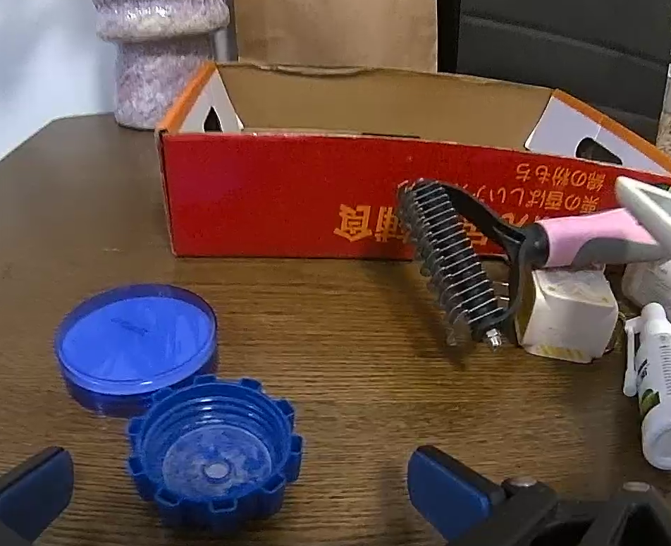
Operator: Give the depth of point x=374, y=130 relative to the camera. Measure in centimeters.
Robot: 47.4 centimeters
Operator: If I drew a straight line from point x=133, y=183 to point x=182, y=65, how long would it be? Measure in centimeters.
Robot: 16.3 centimeters
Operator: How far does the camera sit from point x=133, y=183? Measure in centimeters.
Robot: 36.1 centimeters
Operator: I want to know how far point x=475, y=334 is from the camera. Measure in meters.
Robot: 0.197 meters
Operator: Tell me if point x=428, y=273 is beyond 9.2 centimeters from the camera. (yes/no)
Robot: yes
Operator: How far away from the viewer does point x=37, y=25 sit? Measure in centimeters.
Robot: 50.3 centimeters
